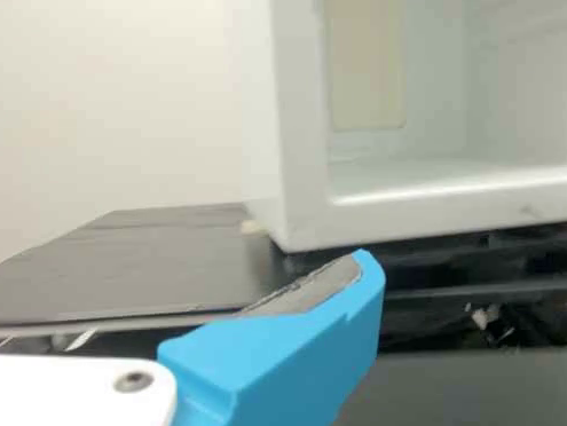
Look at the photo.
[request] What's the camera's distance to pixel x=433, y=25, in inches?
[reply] I'd say 24.1 in.
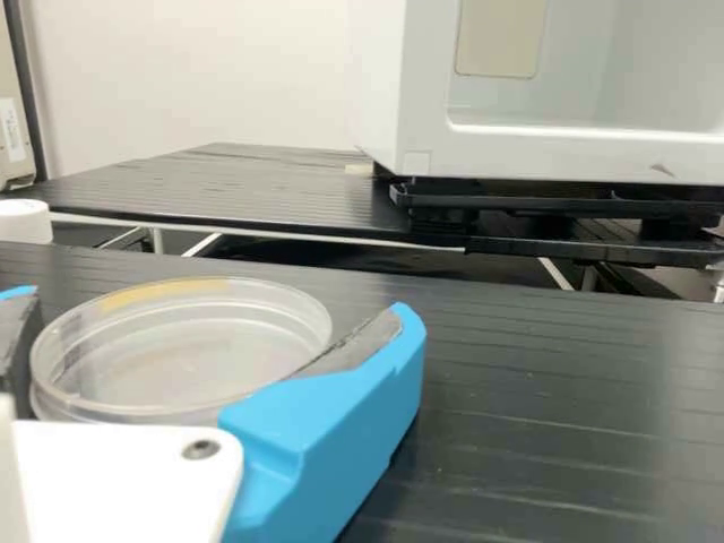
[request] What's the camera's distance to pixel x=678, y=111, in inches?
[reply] I'd say 14.2 in.
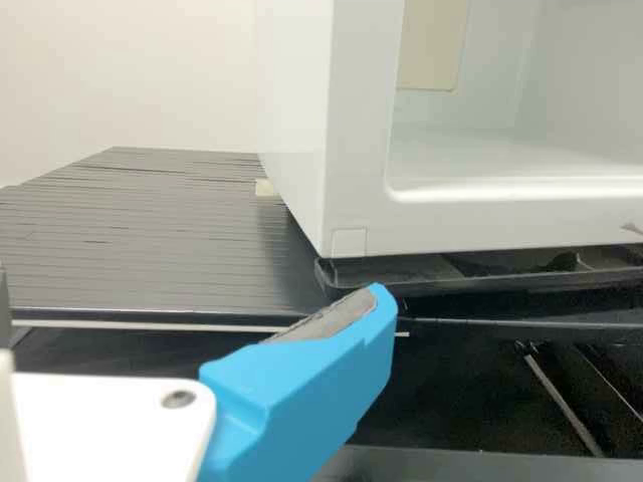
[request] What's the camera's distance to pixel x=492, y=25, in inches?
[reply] I'd say 18.1 in.
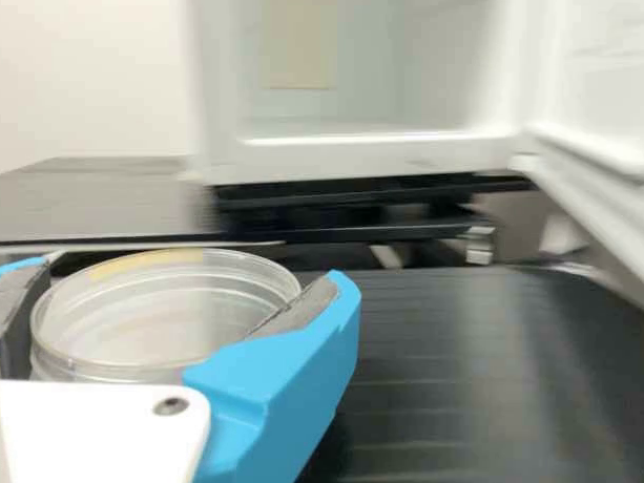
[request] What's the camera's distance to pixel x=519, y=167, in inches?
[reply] I'd say 17.6 in.
